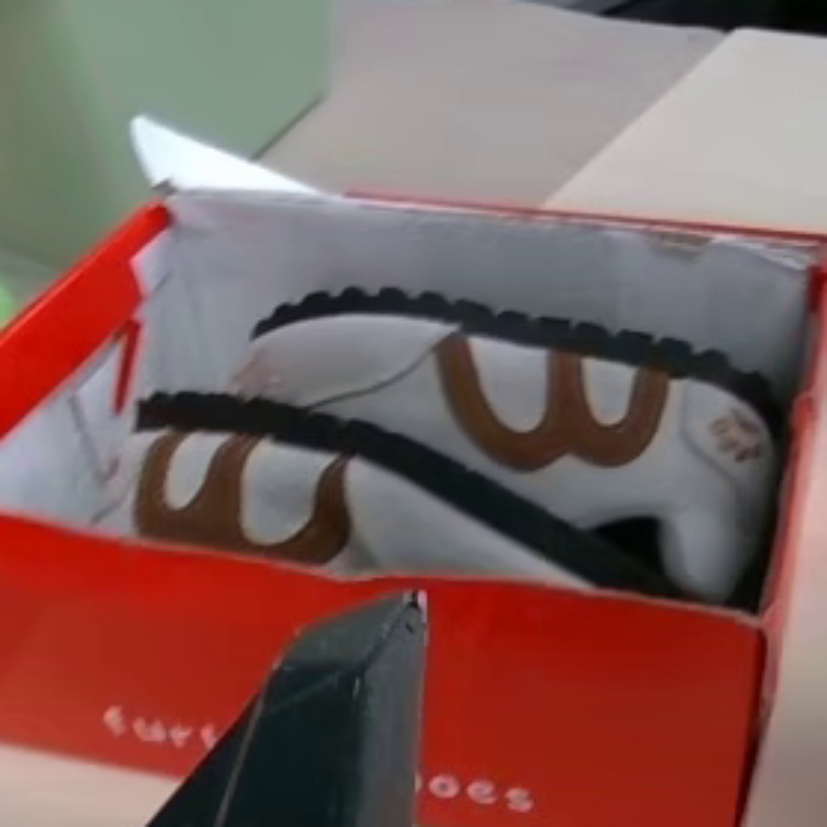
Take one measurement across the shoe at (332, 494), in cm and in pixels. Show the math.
Real size ≈ 12.3 cm
Endpoints: (124, 454), (616, 549)
Apparent size = √((616 − 124)² + (549 − 454)²) = 501 px
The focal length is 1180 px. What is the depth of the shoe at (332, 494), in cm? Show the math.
Distance = focal length × real size / apparent size = 1180 × 12.3 / 501 = 29.0 cm
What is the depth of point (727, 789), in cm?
23.8
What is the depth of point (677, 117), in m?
0.612
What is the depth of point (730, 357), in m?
0.329
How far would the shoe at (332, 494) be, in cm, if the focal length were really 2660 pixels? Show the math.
Distance = focal length × real size / apparent size = 2660 × 12.3 / 501 = 65.3 cm
